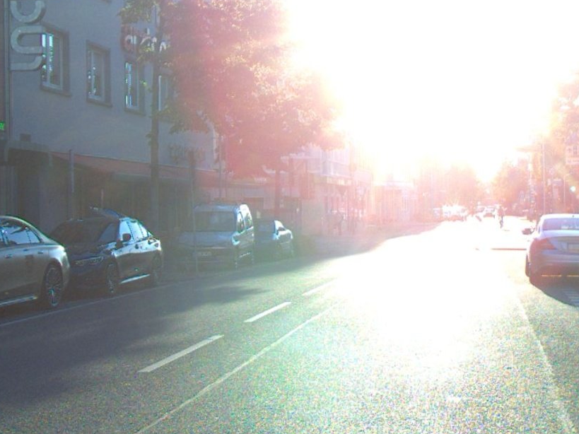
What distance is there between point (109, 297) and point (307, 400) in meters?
11.9

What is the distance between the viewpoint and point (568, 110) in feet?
148

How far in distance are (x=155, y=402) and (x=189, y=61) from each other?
1741 centimetres

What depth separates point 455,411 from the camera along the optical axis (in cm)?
915

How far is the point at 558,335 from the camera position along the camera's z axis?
14.9m

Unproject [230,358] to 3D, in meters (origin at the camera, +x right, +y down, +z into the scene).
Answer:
(-0.65, 1.49, 12.83)

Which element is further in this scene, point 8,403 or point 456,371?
point 456,371

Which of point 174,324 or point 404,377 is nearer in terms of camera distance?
point 404,377

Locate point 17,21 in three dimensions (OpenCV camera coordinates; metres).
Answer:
(-6.50, -4.48, 27.86)

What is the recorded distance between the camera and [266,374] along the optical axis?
37.3 feet

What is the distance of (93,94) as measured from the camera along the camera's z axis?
3440 centimetres

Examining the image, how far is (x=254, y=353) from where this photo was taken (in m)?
13.2

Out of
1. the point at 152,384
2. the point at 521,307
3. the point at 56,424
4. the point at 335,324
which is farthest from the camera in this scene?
the point at 521,307

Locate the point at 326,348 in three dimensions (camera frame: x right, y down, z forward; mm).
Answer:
(432, 1463, 13313)

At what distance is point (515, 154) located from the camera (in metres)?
78.6

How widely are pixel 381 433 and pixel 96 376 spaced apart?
435cm

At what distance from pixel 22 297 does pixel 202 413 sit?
8880 millimetres

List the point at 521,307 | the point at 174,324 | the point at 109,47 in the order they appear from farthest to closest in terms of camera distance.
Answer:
the point at 109,47
the point at 521,307
the point at 174,324

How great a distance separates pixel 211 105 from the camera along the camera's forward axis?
27.3 metres

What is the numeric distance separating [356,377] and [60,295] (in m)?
9.03

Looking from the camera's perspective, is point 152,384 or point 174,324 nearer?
point 152,384

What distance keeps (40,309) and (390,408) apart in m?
10.1

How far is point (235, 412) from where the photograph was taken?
30.6 feet
